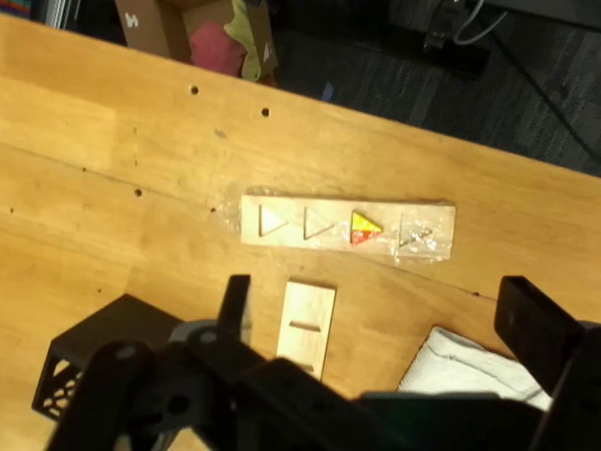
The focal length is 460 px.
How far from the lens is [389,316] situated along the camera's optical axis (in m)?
0.496

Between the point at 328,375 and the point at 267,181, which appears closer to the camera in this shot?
the point at 267,181

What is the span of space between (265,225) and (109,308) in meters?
0.201

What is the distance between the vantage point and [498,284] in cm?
46.7

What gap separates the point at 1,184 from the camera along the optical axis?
21.22 inches

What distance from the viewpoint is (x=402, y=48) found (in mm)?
1234

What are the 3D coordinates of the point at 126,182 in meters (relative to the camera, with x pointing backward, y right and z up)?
(-0.512, -0.196, 0.048)

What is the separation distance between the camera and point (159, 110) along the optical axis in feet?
1.598

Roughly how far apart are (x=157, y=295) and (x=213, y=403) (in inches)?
17.66

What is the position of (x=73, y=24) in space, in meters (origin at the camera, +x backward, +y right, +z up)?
(-1.398, -0.697, 0.618)

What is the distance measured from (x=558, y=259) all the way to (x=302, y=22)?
103.1 cm

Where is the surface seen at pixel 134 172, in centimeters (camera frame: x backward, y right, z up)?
(-50.7, -18.5, 5.9)

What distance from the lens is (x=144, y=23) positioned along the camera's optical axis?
112.8cm

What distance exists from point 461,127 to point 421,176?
937 mm

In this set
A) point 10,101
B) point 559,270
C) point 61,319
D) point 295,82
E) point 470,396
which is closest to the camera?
point 470,396

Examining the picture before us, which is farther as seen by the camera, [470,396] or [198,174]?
[198,174]

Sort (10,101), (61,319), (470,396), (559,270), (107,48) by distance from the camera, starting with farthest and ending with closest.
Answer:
1. (61,319)
2. (10,101)
3. (107,48)
4. (559,270)
5. (470,396)

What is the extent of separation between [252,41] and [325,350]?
952 mm

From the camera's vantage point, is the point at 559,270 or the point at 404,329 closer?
the point at 559,270

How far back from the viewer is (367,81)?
1314 millimetres

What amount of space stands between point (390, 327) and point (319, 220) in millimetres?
143

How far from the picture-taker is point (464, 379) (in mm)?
486

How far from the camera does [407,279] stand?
0.483 meters
